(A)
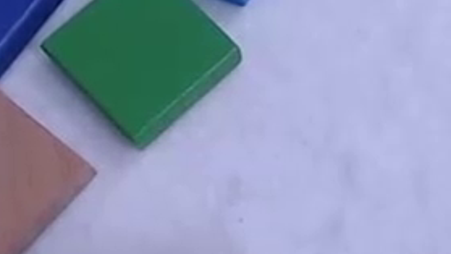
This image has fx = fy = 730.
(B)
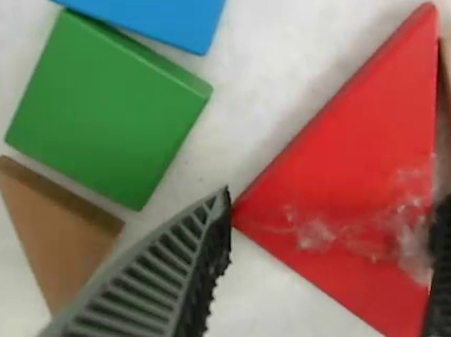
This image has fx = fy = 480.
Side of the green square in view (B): left.
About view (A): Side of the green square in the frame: left.
